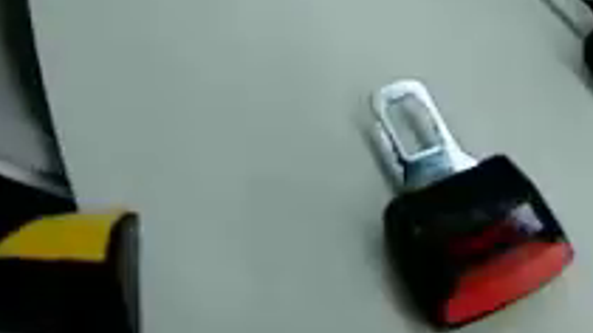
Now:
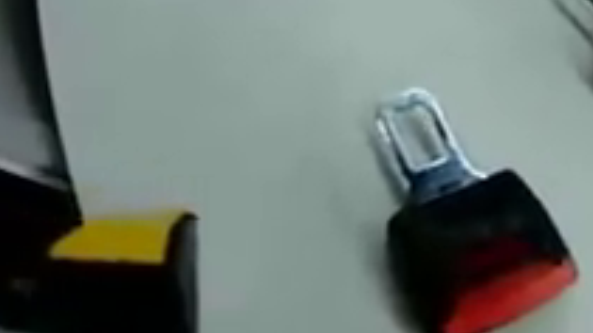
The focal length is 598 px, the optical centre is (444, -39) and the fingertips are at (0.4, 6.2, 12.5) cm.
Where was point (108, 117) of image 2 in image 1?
[103, 114]
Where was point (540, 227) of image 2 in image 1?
[534, 210]
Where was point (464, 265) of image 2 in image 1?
[461, 250]
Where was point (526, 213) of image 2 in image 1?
[520, 196]
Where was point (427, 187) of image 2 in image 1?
[421, 175]
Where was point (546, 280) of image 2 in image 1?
[542, 262]
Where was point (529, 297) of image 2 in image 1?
[526, 280]
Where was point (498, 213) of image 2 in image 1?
[492, 197]
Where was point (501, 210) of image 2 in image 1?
[495, 194]
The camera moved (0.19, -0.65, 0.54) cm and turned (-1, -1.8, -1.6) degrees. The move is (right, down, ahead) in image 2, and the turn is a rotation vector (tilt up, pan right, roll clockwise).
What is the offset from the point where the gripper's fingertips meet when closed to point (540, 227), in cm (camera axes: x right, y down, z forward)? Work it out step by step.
Same point in image 1: (534, 210)
Lens distortion: too large to triangulate
Depth: about 16.8 cm
Right of the camera: about 2.9 cm
Down from the camera: about 8.1 cm
Offset = (right, down, depth) - fingertips = (2.9, 8.1, 16.8) - (0.4, 6.2, 12.5) = (2.5, 1.9, 4.3) cm
Between the fingers? no
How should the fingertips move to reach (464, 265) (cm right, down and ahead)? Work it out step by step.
Same point in image 1: (461, 250)
Lens distortion: too large to triangulate
Depth: about 15.8 cm
Right of the camera: about 0.6 cm
Down from the camera: about 8.8 cm
Offset = (right, down, depth) - fingertips = (0.6, 8.8, 15.8) - (0.4, 6.2, 12.5) = (0.2, 2.6, 3.3) cm
Between the fingers? no
